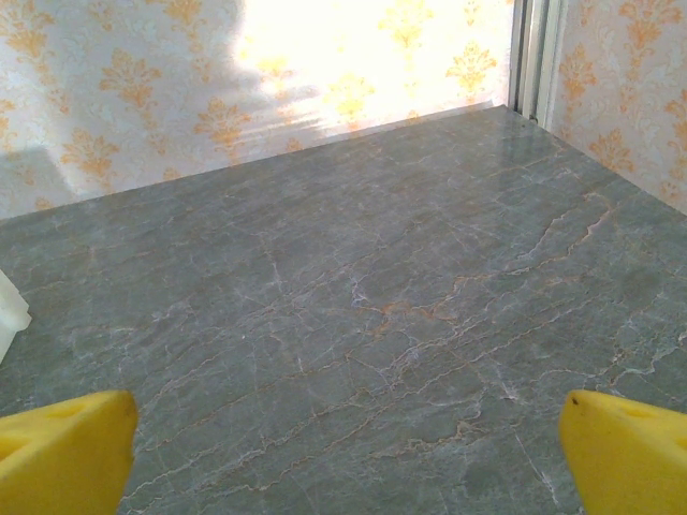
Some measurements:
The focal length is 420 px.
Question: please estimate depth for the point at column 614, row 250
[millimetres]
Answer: 258

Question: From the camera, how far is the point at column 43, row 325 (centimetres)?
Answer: 28.6

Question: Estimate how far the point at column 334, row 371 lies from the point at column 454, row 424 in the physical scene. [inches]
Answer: 2.6

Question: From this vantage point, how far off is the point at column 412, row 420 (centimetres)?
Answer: 19.1

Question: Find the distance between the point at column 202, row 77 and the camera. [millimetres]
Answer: 426

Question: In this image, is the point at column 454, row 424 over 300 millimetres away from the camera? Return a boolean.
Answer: False

